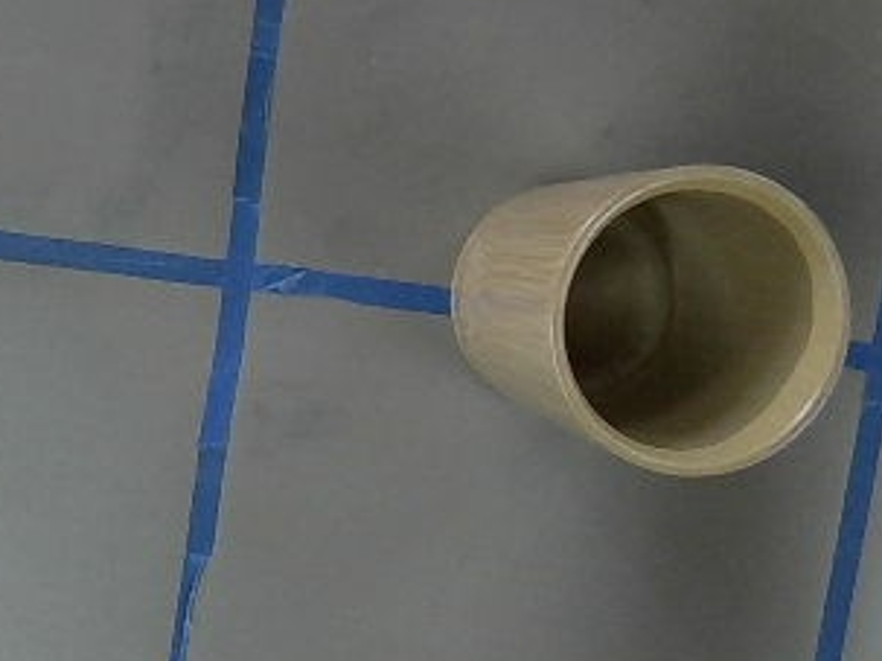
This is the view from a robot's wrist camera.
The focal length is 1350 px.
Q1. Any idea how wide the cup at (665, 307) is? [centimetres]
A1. 7.8 centimetres

